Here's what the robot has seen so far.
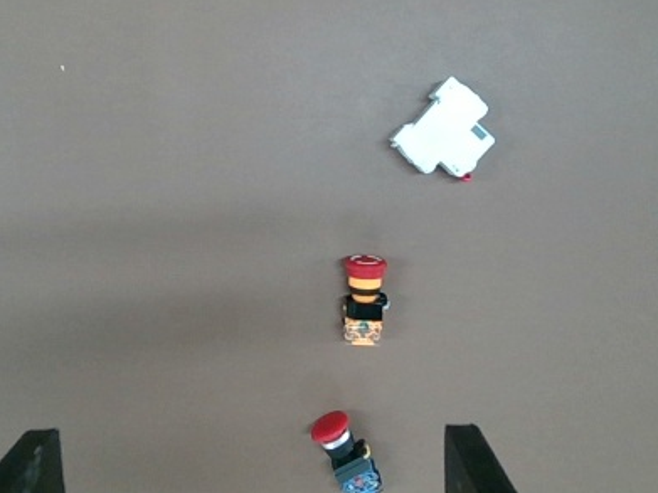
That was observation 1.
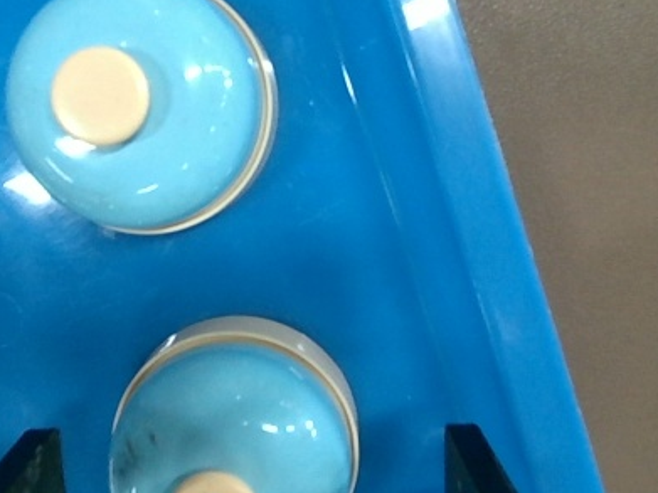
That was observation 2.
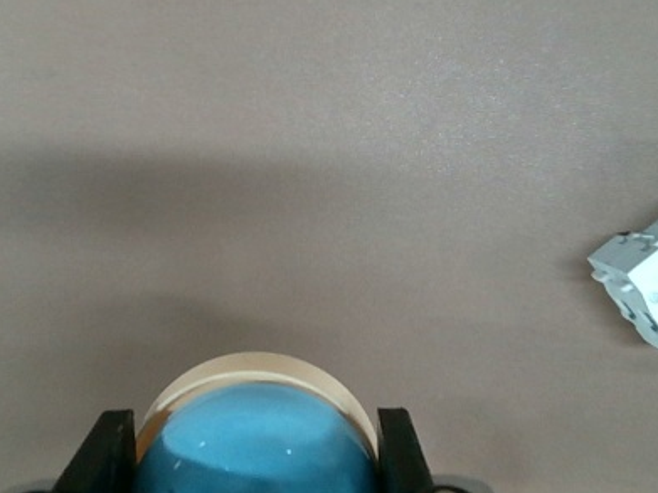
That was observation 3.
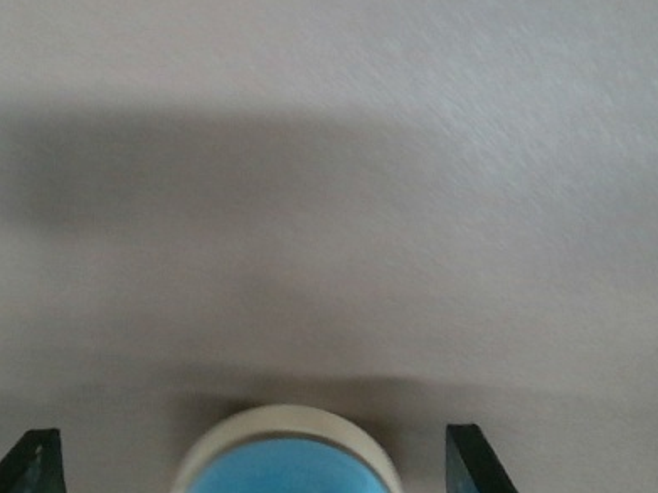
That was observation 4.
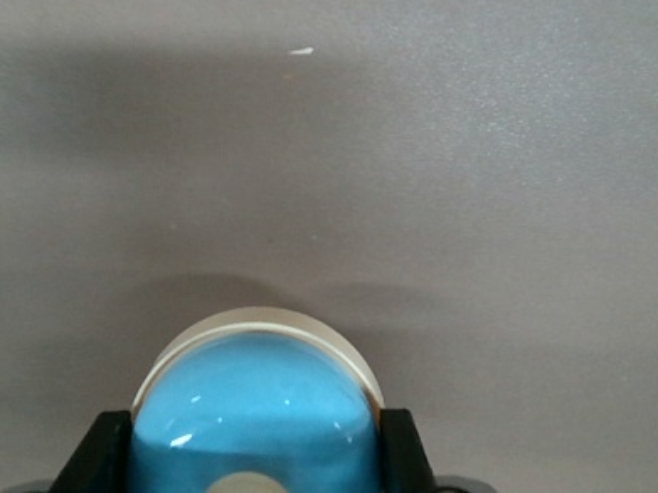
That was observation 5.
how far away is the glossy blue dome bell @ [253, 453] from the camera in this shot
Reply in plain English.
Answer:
About 13.0 centimetres from the camera.
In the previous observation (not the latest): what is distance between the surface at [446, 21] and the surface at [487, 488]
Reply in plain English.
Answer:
Straight line: 10.5 centimetres.
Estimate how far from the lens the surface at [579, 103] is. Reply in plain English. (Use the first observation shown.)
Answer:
Somewhere near 58.5 centimetres.
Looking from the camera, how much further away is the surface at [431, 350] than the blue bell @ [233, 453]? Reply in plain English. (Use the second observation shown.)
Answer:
I'd say 3.8 centimetres.
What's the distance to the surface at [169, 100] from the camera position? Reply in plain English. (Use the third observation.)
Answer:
Around 24.6 centimetres.
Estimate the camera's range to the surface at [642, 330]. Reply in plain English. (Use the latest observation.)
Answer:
About 20.0 centimetres.
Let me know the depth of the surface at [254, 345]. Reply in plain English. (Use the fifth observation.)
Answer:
It's roughly 14.2 centimetres from the lens.
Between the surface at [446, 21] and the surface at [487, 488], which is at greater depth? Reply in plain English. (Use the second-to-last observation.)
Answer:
That's the surface at [446, 21].
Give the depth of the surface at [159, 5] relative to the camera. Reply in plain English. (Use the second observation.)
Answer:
The camera is 13.1 centimetres from the surface at [159, 5].
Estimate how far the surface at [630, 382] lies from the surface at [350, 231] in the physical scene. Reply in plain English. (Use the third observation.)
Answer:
Straight line: 12.6 centimetres.
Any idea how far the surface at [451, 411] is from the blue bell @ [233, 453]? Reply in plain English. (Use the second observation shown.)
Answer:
Approximately 6.6 centimetres.
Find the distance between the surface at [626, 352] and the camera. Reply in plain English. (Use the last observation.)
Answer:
Its depth is about 20.2 centimetres.
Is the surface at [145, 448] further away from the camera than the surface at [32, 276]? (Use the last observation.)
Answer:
No.
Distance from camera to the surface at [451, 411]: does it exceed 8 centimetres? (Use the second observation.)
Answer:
Yes.
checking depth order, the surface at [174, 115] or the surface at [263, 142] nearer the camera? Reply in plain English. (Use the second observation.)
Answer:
The surface at [174, 115], it seems.
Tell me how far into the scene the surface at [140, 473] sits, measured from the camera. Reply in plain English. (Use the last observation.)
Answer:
It's roughly 13.6 centimetres from the lens.
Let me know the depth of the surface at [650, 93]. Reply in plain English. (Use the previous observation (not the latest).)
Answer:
Close to 16.2 centimetres.
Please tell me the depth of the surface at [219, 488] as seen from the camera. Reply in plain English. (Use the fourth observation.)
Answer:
It's 15.0 centimetres away.
